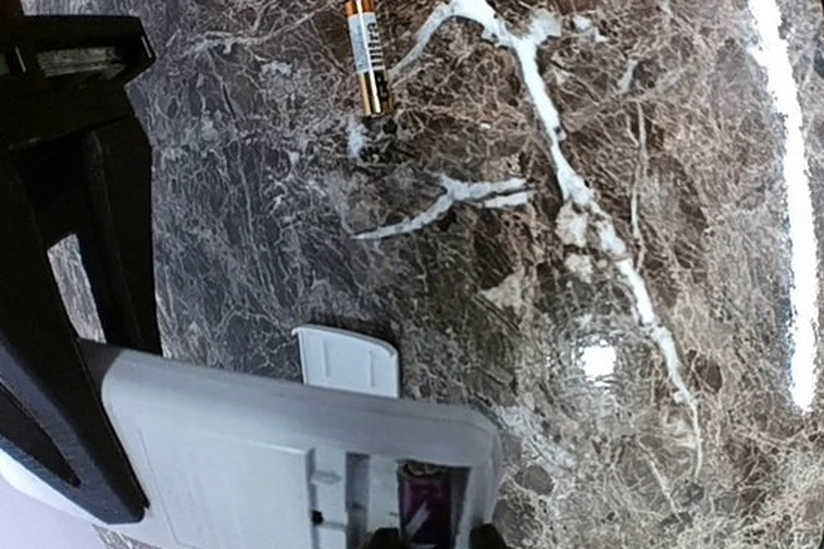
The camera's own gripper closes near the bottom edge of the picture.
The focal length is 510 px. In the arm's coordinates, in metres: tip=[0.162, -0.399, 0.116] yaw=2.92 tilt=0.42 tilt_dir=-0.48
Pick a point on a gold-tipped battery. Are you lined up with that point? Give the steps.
Gold-tipped battery: at (363, 18)
Spot straight below the gripper: (437, 546)
Offset right in the image ≈ -0.064 m
Offset up in the image ≈ 0.115 m
Image right, in the arm's axes = (cos(yaw), sin(yaw)) = (cos(2.92), sin(2.92)) = (-0.976, 0.220)
Image up, in the arm's axes = (-sin(yaw), cos(yaw)) = (-0.220, -0.976)
Move = offset right * image right + offset up * image up = -0.064 * (-0.976, 0.220) + 0.115 * (-0.220, -0.976) = (0.037, -0.126) m
Target = tip + move = (0.162, -0.399) + (0.037, -0.126) = (0.199, -0.525) m
Distance to move = sqrt(0.037^2 + (-0.126)^2) = 0.131 m
Lined up (within 0.02 m)? 0.131 >= 0.02, so no
